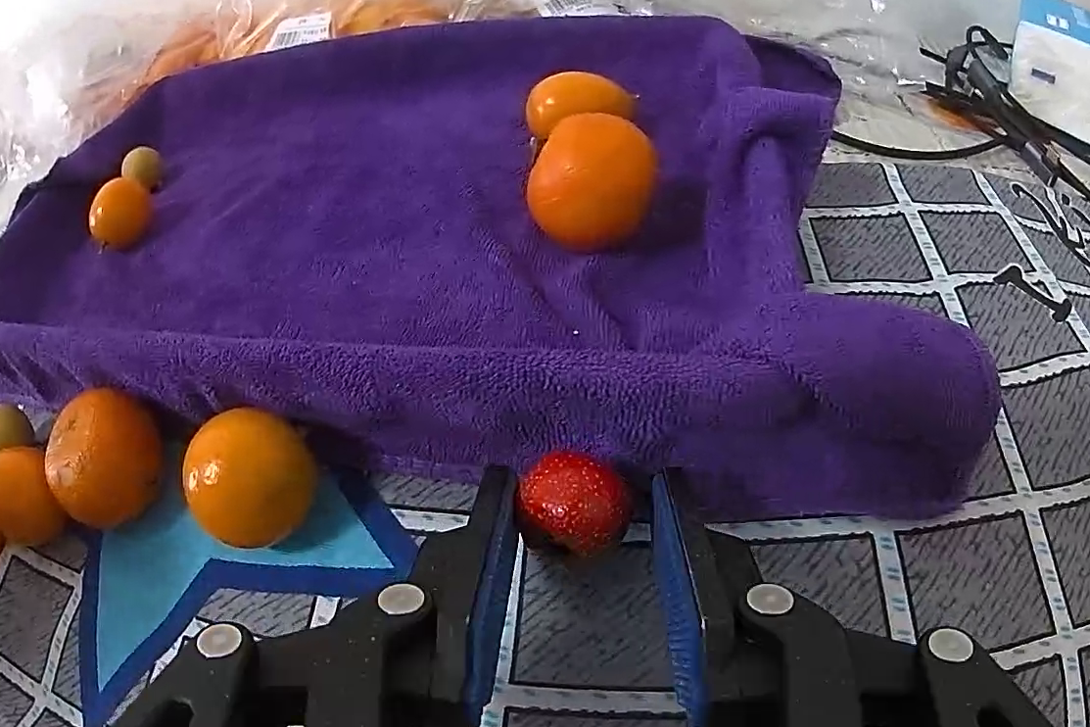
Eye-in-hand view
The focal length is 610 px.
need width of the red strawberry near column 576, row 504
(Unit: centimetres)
2.2 cm
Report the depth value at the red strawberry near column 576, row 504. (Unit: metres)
0.106 m
